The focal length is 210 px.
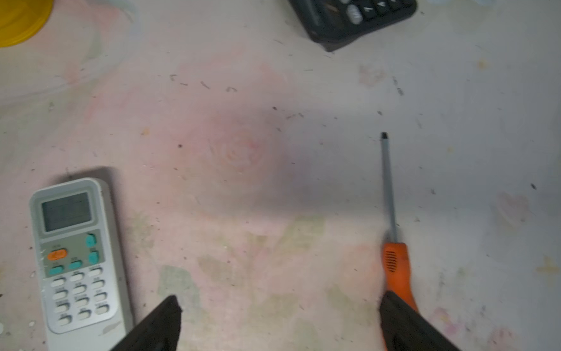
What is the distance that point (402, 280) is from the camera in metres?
0.18

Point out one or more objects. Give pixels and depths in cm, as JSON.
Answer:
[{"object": "screwdriver", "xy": [397, 262], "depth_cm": 18.6}]

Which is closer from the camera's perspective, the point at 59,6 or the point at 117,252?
the point at 117,252

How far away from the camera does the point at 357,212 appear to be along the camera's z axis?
209mm

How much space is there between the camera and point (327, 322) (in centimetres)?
19.3

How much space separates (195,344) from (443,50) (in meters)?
0.37

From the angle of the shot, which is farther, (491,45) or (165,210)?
(491,45)

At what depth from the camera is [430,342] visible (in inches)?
2.58

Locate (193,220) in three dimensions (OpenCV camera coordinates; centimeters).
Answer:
(-7.8, 3.8, 19.2)

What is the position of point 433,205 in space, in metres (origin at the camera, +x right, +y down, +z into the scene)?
(0.153, 0.028, 0.218)

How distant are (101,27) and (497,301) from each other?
0.46m

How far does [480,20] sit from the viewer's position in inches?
9.96

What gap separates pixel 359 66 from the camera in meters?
0.23

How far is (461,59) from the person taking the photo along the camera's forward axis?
0.799 feet

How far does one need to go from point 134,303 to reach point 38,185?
128 mm

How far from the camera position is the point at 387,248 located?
0.20m

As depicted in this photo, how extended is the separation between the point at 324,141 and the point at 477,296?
0.21 m

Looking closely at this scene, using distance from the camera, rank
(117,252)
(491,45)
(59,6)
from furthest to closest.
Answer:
(491,45)
(59,6)
(117,252)
